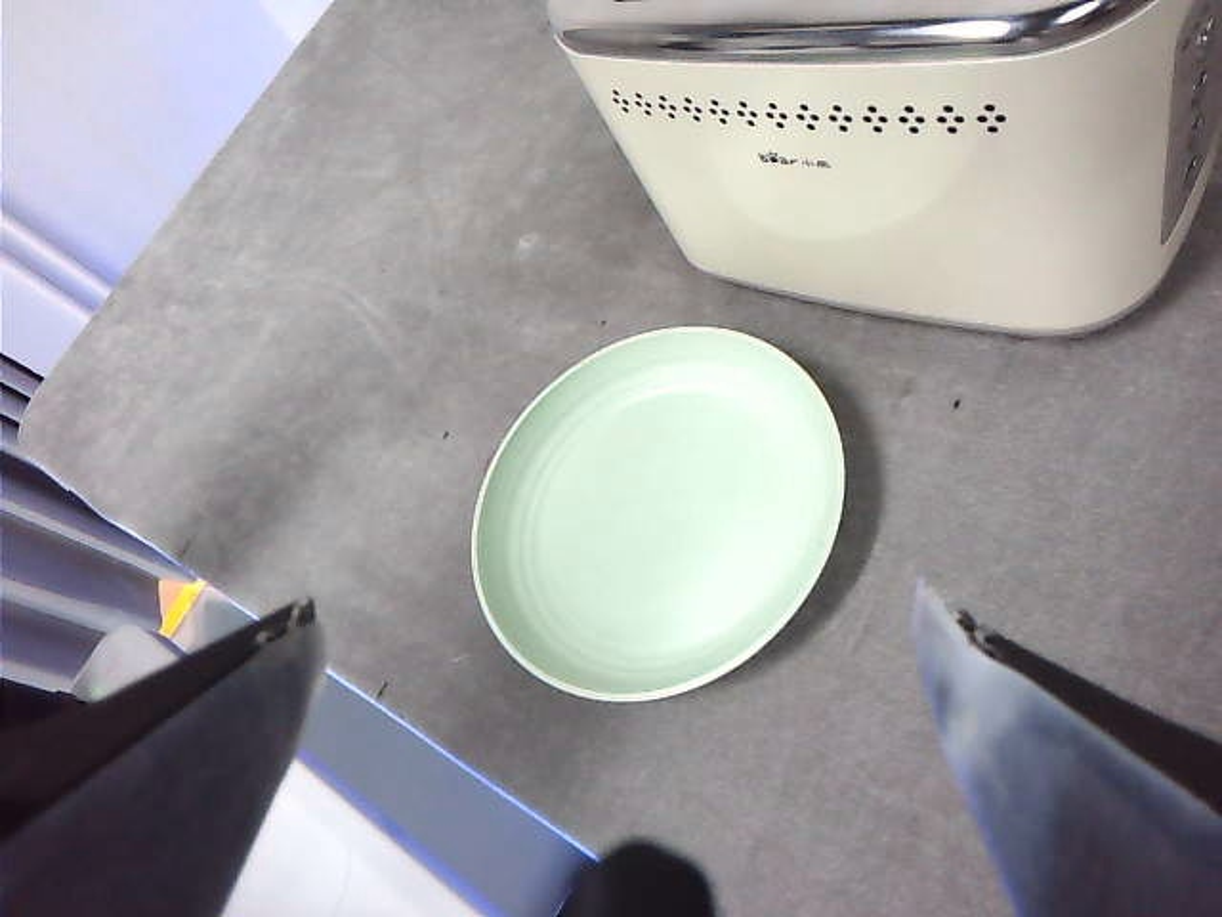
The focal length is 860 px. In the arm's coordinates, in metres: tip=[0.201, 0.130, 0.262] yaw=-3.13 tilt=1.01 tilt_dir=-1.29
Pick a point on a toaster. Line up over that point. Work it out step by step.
Toaster: pixel (986, 163)
Where the gripper would land: (879, 869)
Offset right in the image ≈ 0.089 m
Offset up in the image ≈ 0.204 m
Image right, in the arm's axes = (cos(yaw), sin(yaw)) = (cos(-3.13), sin(-3.13)) = (-1.000, -0.012)
Image up, in the arm's axes = (-sin(yaw), cos(yaw)) = (0.012, -1.000)
Move = offset right × image right + offset up × image up = 0.089 × (-1.000, -0.012) + 0.204 × (0.012, -1.000) = (-0.087, -0.205) m
Target = tip + move = (0.201, 0.130) + (-0.087, -0.205) = (0.114, -0.075) m
Length of the move = √((-0.087)² + (-0.205)²) = 0.223 m
Lined up to begin with (within 0.02 m)? 0.223 ≥ 0.02, so no
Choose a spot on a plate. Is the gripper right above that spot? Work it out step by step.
Plate: pixel (659, 505)
Where the gripper would land: (879, 869)
Offset right in the image ≈ -0.081 m
Offset up in the image ≈ 0.170 m
Image right, in the arm's axes = (cos(yaw), sin(yaw)) = (cos(-3.13), sin(-3.13)) = (-1.000, -0.012)
Image up, in the arm's axes = (-sin(yaw), cos(yaw)) = (0.012, -1.000)
Move = offset right × image right + offset up × image up = -0.081 × (-1.000, -0.012) + 0.170 × (0.012, -1.000) = (0.083, -0.169) m
Target = tip + move = (0.201, 0.130) + (0.083, -0.169) = (0.284, -0.039) m
Length of the move = √(0.083² + (-0.169)²) = 0.188 m
Lined up (within 0.02 m)? 0.188 ≥ 0.02, so no
